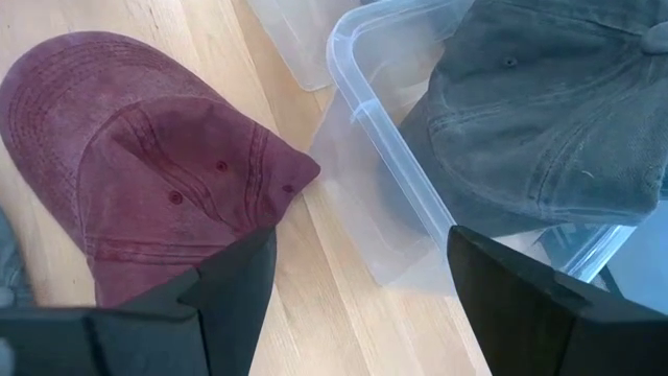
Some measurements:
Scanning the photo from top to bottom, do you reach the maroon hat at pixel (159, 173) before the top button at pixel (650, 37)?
No.
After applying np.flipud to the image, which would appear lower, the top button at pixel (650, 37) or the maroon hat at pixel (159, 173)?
The top button.
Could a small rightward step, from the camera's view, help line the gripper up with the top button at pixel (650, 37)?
Yes.
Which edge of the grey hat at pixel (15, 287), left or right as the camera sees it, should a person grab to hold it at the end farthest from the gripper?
Left.
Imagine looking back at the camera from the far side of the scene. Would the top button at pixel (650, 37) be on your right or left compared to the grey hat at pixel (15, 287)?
Left.
